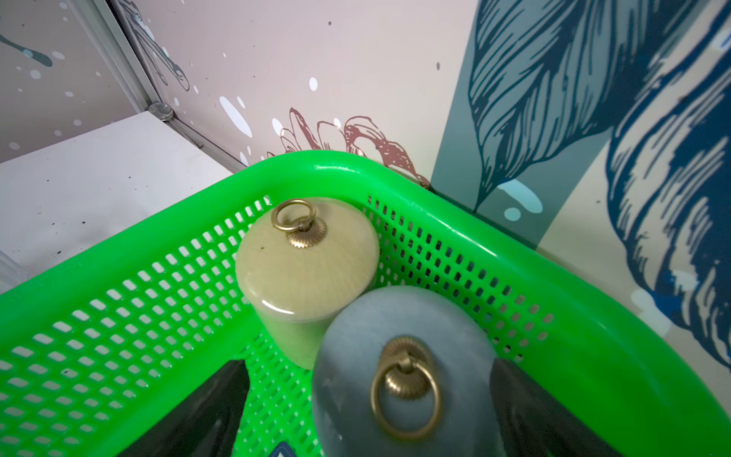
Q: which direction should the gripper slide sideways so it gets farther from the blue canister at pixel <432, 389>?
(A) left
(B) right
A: A
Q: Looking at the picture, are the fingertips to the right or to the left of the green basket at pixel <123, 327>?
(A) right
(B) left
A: A
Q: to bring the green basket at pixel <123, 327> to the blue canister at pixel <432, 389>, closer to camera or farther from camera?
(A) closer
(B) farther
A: A
